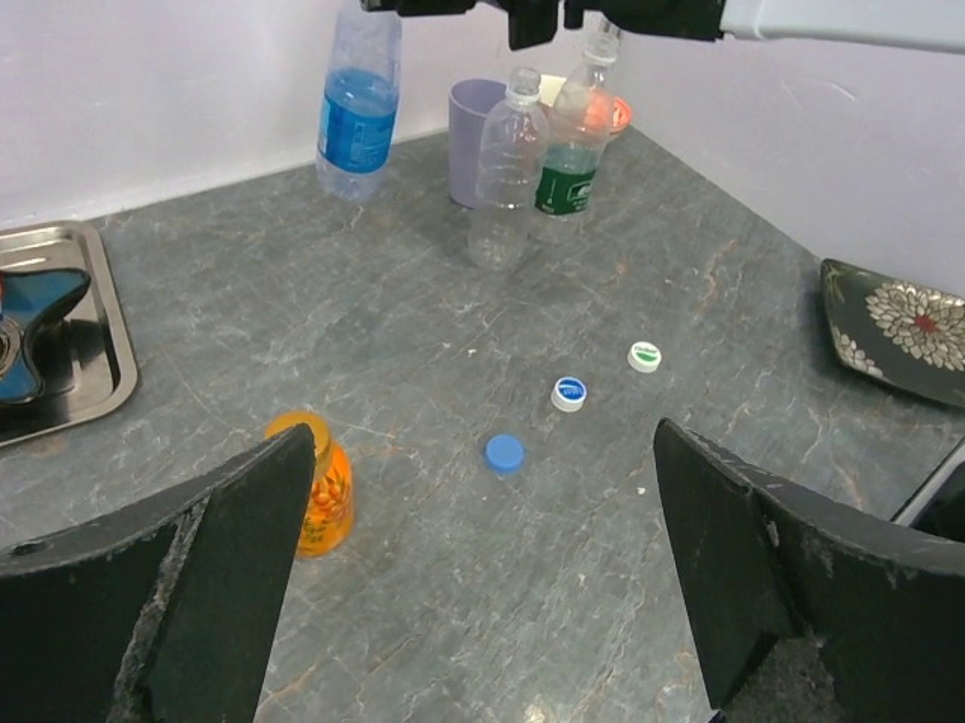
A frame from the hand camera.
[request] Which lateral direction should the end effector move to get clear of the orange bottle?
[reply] right
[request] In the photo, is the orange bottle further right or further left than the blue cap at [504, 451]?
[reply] left
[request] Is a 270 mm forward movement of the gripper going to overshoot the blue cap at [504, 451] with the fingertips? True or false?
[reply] True.
